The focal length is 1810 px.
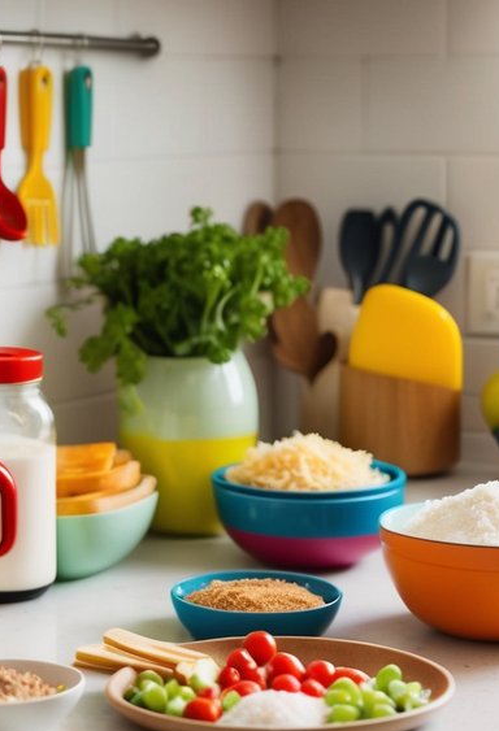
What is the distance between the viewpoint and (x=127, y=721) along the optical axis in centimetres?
143

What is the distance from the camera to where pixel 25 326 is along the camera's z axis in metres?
2.05

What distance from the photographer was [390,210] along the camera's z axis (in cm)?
251

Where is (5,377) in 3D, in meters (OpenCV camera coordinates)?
(-0.24, 0.01, 1.77)

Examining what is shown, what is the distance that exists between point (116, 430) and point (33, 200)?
0.35 meters

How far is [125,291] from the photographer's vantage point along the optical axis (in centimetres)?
203

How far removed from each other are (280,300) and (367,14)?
65cm

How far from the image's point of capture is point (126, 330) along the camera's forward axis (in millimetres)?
1995

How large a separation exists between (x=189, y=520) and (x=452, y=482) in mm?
430

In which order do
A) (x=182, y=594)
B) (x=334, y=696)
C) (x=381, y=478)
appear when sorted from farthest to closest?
1. (x=381, y=478)
2. (x=182, y=594)
3. (x=334, y=696)

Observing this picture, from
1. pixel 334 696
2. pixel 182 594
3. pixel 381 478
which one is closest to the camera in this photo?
pixel 334 696

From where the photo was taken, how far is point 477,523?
5.39 ft

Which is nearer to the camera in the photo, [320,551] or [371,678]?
[371,678]

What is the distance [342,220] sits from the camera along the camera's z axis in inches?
100

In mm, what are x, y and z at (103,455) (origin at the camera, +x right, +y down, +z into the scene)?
(-153, 93, 1891)

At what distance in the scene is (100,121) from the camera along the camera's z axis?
2164 mm

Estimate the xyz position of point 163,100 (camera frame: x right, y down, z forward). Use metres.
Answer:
(-0.11, -0.34, 2.29)

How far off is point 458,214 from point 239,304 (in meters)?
0.58

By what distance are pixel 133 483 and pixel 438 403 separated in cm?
55

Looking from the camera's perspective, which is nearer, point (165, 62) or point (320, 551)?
point (320, 551)

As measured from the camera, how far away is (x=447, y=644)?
166cm

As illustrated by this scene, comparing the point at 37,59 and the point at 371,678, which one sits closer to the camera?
the point at 371,678

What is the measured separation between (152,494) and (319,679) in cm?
51
